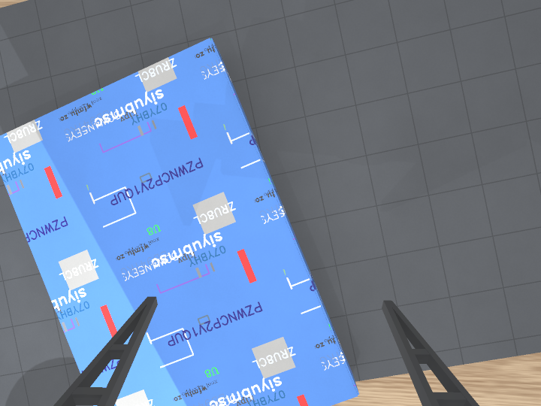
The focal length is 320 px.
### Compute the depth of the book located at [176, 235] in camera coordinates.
18.0 centimeters.

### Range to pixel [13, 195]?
18.7 centimeters.

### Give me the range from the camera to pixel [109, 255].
18.3 centimeters.

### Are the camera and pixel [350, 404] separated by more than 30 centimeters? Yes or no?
No.

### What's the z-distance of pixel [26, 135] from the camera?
18.6 centimeters.

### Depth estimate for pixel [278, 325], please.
17.6 centimeters.

